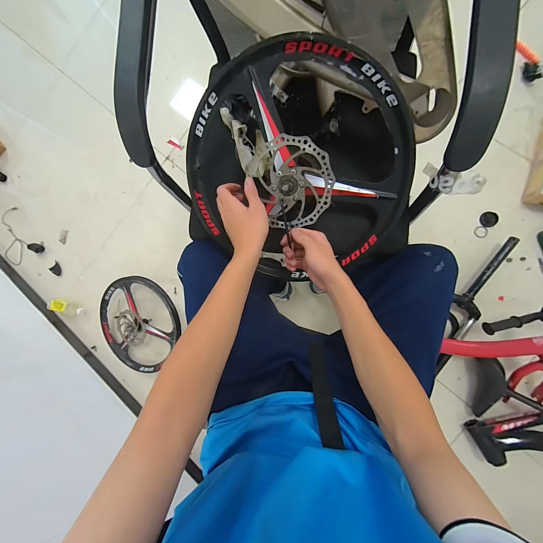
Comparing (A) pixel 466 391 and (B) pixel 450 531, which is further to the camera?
(A) pixel 466 391

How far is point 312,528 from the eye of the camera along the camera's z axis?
221 mm

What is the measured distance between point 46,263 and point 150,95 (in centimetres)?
95.3

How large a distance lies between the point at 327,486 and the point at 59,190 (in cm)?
161.0

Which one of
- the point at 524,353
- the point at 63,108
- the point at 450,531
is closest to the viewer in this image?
the point at 450,531

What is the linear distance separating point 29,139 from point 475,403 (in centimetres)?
225.4

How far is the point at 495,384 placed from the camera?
77.2cm

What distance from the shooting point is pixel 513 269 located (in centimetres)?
83.2

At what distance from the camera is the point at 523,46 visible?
2.774 ft

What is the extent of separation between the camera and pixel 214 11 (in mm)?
487

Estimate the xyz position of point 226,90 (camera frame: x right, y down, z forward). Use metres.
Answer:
(-0.077, -0.312, 0.408)

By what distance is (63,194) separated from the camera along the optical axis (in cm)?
119.8

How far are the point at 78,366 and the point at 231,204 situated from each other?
1.033 meters

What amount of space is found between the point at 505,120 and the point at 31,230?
2.179 meters

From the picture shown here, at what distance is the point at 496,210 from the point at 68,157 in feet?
6.012

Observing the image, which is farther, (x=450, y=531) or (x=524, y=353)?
(x=524, y=353)

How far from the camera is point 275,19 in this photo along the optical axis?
0.388 metres

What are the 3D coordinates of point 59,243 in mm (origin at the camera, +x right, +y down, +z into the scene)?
(-1056, -139, 1183)

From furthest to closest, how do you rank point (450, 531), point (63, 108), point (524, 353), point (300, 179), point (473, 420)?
point (63, 108) → point (473, 420) → point (524, 353) → point (300, 179) → point (450, 531)

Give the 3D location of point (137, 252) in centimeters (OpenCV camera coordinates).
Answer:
(-62.1, -8.6, 109.5)

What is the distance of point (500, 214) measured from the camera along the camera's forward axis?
0.837m

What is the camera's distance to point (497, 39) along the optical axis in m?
0.278
